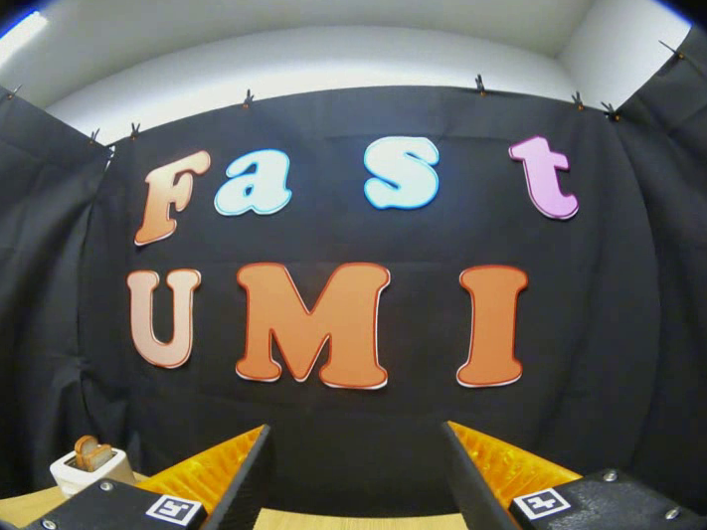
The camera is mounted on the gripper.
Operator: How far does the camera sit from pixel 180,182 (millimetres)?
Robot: Pixel 180,182 lies at roughly 896 millimeters from the camera.
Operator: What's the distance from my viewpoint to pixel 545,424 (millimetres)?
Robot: In camera coordinates, pixel 545,424 has a depth of 608 millimeters.
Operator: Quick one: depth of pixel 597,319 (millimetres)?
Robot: From the viewpoint of this photo, pixel 597,319 is 642 millimeters away.
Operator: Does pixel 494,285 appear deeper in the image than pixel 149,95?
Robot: No
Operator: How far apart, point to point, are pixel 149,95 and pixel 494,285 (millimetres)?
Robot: In the real scene, pixel 149,95 and pixel 494,285 are separated by 1757 millimeters, point to point.
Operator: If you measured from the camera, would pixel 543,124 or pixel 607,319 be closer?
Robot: Pixel 543,124 and pixel 607,319 differ in depth, and the closer of them is pixel 607,319.
